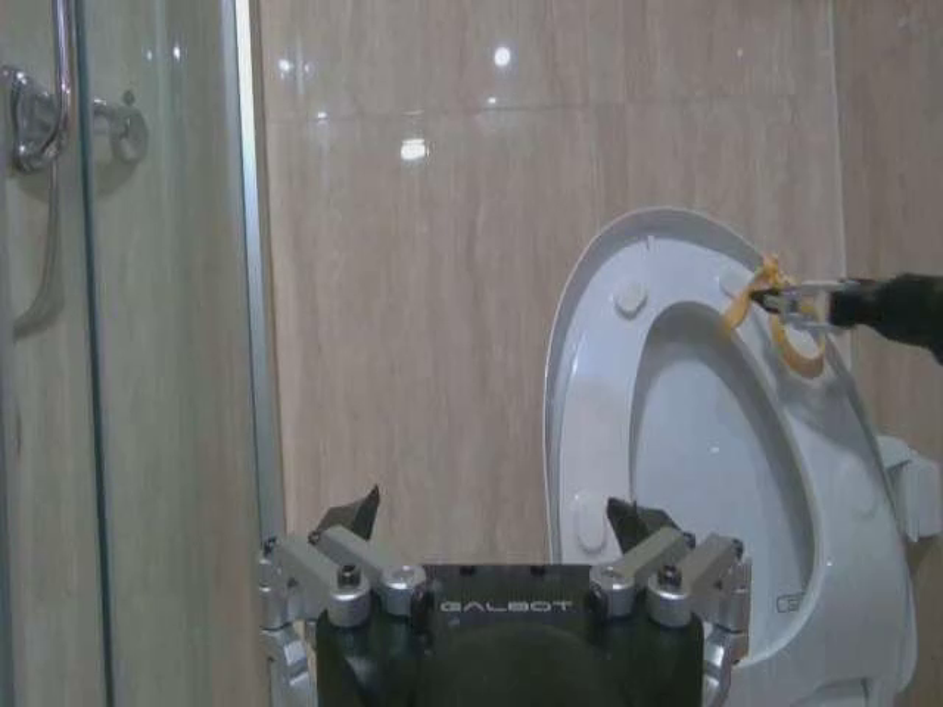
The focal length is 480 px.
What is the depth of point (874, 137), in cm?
83.1
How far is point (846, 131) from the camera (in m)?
0.885
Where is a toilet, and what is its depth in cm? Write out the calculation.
Location: (682, 416)
Edges: (546, 478), (879, 447)
Span in pixels = sqrt((879 - 546)^2 + (478 - 447)^2) = 334 px
True span: about 37.9 cm
Depth = focal length * true span / span in pixels = 480 * 37.9 / 334 = 54.5 cm
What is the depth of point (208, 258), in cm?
66.4
